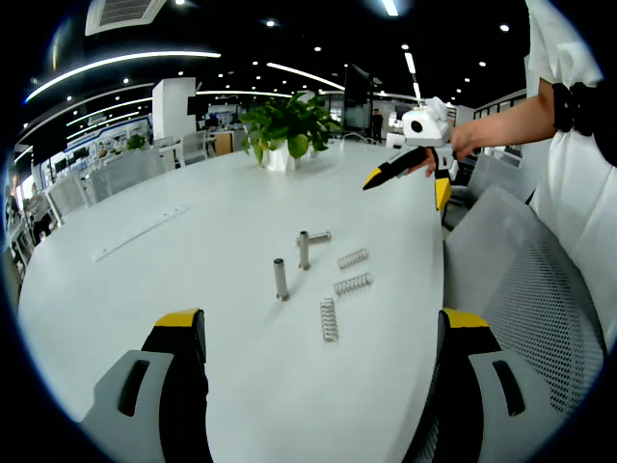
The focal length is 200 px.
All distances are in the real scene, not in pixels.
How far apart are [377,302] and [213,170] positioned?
2.756 ft

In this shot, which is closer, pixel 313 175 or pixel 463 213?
pixel 313 175

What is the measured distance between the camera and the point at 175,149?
2369mm

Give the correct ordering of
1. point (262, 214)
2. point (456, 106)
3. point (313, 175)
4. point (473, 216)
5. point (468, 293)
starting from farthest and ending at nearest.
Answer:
point (456, 106), point (313, 175), point (262, 214), point (473, 216), point (468, 293)

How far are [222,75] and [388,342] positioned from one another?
266.61 inches

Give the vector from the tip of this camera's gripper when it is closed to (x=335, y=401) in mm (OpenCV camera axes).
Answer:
(14, 97, 15)

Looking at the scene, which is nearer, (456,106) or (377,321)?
(377,321)

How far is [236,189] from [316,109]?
1.305 ft

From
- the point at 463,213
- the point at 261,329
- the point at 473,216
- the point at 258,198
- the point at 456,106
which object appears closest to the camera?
the point at 261,329

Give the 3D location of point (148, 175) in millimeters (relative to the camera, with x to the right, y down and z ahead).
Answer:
(-897, -275, 797)

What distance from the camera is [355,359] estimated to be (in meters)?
0.170

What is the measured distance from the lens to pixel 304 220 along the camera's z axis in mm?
416

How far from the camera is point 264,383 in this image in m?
0.143

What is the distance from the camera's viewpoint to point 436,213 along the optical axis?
478mm

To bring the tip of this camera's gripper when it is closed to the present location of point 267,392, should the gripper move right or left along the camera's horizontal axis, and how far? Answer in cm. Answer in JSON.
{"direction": "left", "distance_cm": 4.8}

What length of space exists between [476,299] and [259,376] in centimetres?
28.0

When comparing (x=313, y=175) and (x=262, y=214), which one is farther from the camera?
(x=313, y=175)

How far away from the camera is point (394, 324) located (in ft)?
0.675

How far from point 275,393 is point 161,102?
635.6 cm

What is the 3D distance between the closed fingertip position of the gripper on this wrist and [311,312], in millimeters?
117

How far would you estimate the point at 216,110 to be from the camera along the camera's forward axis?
5.114 m

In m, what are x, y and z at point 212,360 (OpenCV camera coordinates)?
(-0.106, 0.136, 0.155)

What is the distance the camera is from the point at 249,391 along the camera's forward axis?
134 millimetres

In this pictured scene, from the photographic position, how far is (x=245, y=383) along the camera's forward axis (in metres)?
0.140

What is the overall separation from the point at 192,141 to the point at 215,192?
8.898 feet

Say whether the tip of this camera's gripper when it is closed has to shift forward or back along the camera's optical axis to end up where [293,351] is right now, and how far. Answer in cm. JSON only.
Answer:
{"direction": "forward", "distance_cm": 6.2}

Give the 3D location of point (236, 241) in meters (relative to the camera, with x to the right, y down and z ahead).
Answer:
(-0.141, 0.027, 0.342)
